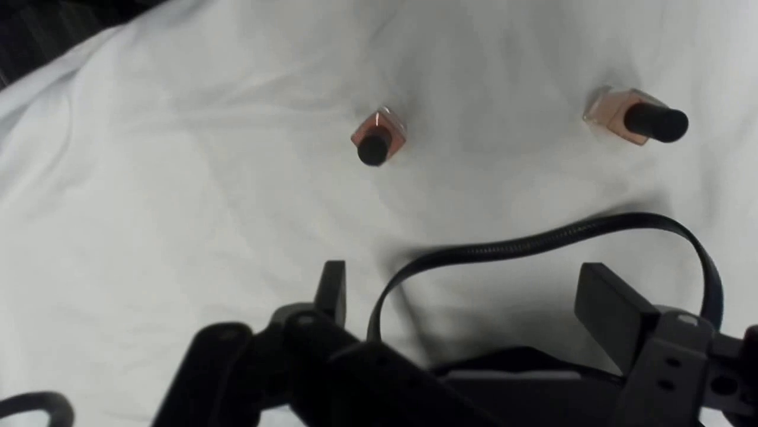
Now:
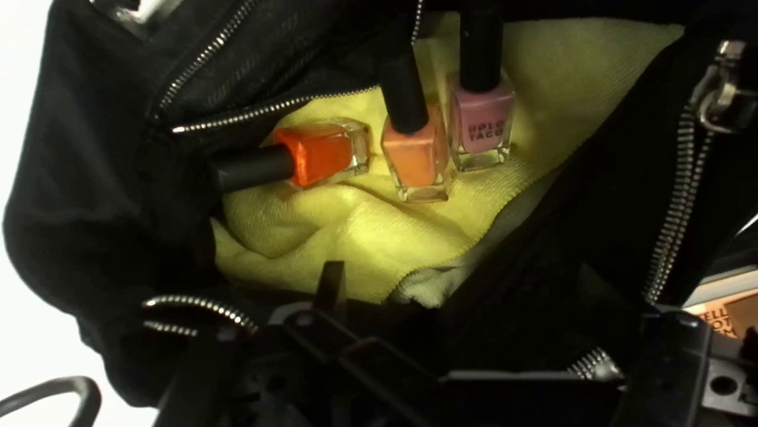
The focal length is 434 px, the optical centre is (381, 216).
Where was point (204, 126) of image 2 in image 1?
out of view
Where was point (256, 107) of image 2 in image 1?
out of view
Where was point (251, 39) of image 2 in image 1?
out of view
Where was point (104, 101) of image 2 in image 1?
out of view
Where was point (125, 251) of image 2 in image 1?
out of view
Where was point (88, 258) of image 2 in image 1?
out of view
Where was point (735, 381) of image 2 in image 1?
on the gripper
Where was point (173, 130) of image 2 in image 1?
out of view
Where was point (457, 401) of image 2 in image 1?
on the gripper
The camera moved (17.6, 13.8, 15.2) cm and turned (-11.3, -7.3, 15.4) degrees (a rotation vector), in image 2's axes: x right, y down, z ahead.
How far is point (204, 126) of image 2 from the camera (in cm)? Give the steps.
In image 1: out of view, so can't triangulate
Depth by eye ≈ 17.4 cm
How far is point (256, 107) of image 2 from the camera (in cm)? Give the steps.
In image 1: out of view, so can't triangulate
Depth by eye ≈ 17.5 cm
